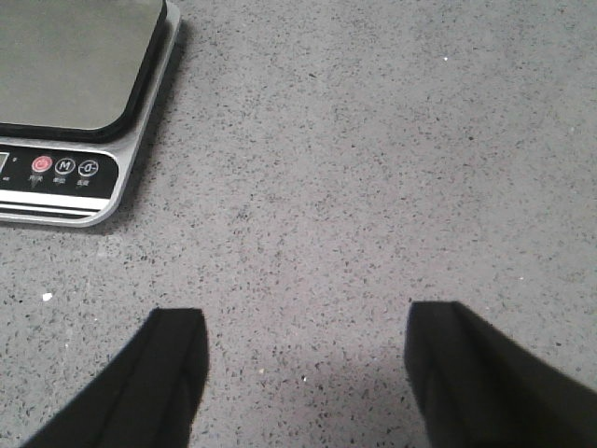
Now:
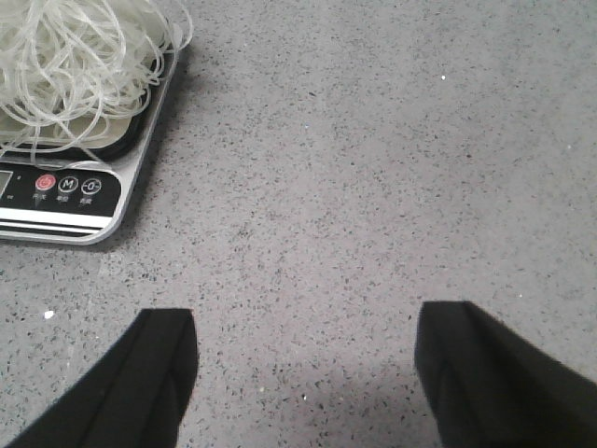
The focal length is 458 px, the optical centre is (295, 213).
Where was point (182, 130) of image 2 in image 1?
[180, 111]
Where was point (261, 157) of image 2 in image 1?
[260, 139]
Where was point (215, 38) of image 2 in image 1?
[214, 18]
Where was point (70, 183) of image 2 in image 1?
[67, 165]
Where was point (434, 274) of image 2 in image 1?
[434, 257]
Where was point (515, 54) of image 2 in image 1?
[518, 35]
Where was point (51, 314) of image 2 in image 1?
[50, 296]
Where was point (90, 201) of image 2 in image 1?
[87, 182]
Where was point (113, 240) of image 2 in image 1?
[111, 222]
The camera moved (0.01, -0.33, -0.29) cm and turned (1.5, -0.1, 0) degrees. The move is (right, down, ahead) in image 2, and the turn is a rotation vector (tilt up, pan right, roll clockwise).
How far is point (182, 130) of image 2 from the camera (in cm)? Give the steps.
In image 1: (180, 111)
Lens distortion: small
Corrected for the turn = (180, 111) rotated by (-1.5, 0.1, 0) degrees = (181, 124)
Parallax in y = 124 - 130 = -6 px, too small to triangulate
Estimated depth ~ 34.2 cm
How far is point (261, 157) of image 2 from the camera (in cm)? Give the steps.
In image 1: (260, 139)
Lens distortion: small
Corrected for the turn = (260, 139) rotated by (-1.5, 0.1, 0) degrees = (261, 151)
Parallax in y = 151 - 157 = -6 px, too small to triangulate
Estimated depth ~ 33.0 cm
